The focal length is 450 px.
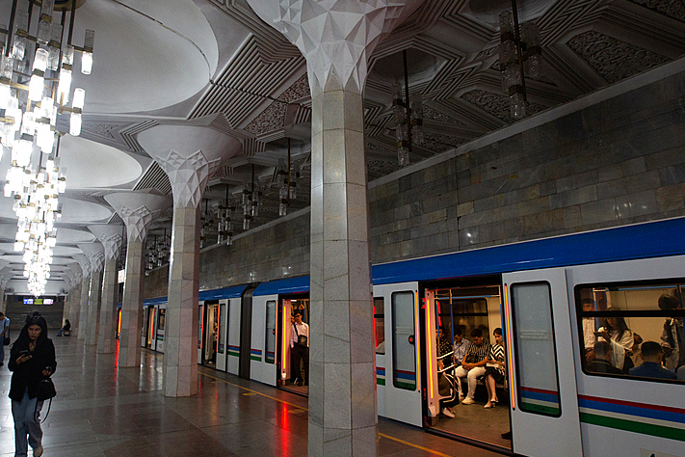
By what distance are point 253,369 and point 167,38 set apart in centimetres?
863

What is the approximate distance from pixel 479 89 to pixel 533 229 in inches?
113

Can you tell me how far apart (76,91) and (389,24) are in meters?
4.75

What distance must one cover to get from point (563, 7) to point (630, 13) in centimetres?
100

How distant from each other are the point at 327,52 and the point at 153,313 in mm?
20495

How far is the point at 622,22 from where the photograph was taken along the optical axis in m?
6.41

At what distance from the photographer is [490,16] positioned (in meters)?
6.42

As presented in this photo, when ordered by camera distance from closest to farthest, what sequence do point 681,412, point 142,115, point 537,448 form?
point 681,412, point 537,448, point 142,115

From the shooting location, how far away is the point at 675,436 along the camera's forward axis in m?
4.49

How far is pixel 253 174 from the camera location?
1291cm

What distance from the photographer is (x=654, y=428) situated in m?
4.62

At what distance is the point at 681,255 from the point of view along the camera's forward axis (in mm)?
4631

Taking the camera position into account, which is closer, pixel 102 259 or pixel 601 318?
pixel 601 318

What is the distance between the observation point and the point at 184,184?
1056 centimetres

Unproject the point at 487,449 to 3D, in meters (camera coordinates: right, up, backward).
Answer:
(1.96, -3.01, -6.24)

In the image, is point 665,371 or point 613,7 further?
point 613,7

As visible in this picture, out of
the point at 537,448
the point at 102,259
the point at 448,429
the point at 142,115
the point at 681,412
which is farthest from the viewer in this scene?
the point at 102,259

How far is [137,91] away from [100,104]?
0.87 m

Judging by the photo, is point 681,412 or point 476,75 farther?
point 476,75

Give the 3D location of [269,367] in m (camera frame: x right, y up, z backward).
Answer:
(-1.92, -3.59, -11.48)

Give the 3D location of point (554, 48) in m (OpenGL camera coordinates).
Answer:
(3.18, 2.72, -6.91)

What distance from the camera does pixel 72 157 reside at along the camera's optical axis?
45.1 feet

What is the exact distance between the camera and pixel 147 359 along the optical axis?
17.8 m
